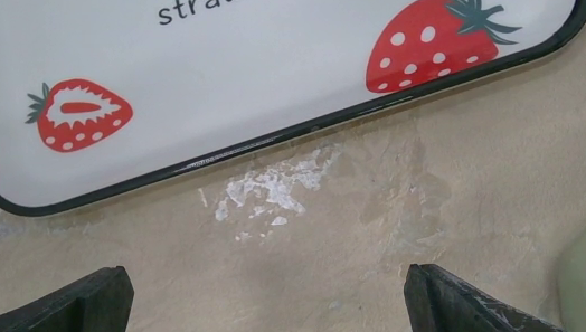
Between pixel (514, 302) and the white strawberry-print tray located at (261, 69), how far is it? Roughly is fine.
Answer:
The distance is about 18 cm.
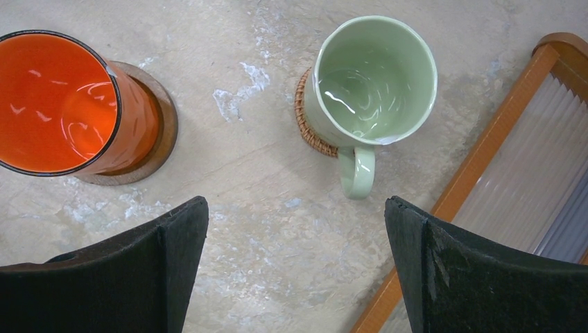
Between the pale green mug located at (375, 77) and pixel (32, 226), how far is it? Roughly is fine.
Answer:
The distance is about 33 cm.
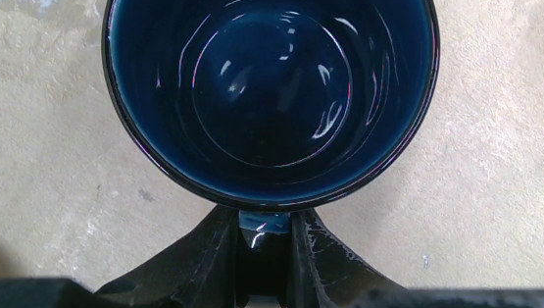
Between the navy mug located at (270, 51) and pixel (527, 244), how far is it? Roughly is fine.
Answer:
The distance is about 16 cm.
